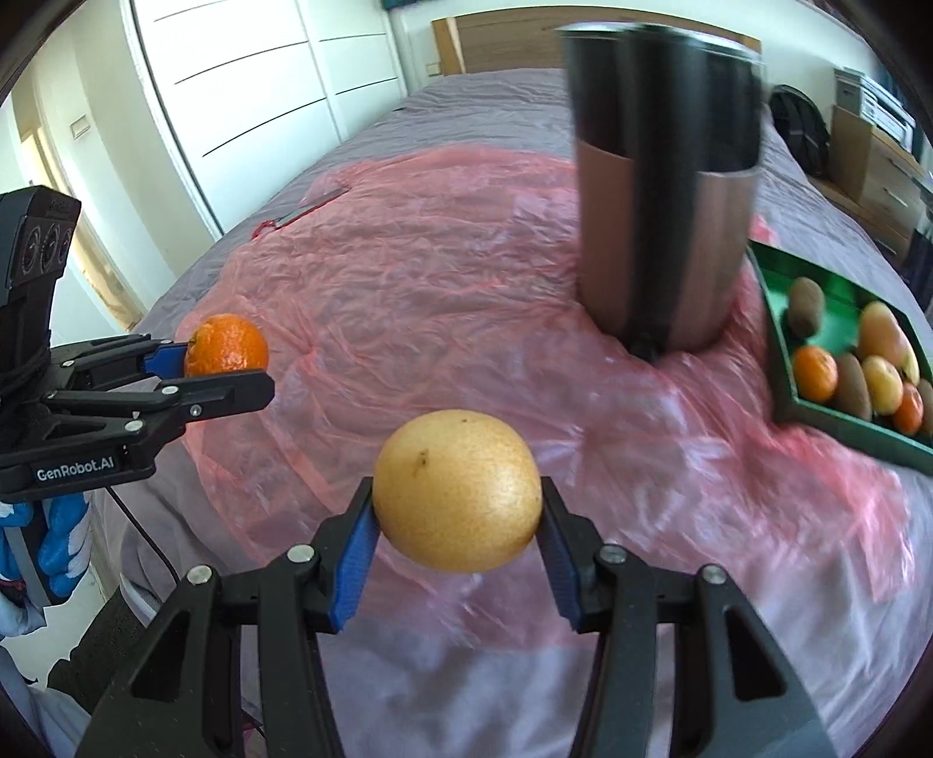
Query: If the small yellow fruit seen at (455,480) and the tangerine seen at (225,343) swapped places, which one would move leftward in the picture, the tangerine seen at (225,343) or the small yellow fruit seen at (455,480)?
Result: the small yellow fruit
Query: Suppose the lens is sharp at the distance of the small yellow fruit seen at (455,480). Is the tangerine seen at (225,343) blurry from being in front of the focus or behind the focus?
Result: behind the focus
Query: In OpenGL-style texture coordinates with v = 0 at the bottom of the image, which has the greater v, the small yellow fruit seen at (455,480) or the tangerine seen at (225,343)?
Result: the tangerine
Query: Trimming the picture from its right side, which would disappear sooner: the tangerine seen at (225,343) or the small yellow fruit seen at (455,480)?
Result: the small yellow fruit
